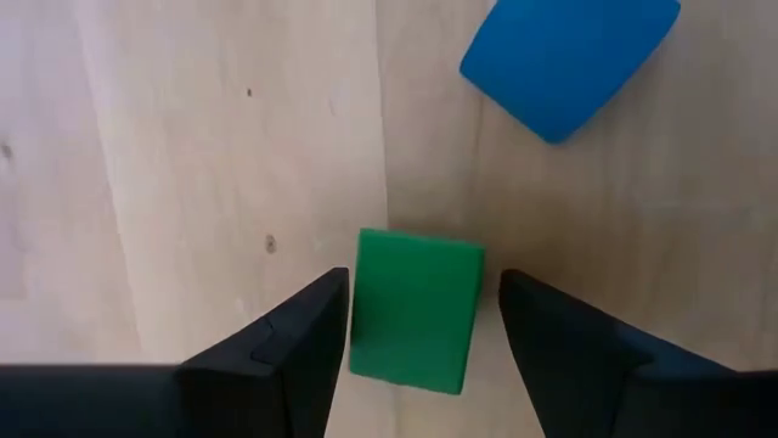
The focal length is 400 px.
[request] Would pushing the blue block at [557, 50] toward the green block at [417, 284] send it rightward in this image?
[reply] No
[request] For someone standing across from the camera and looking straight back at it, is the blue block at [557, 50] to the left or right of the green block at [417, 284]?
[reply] Left
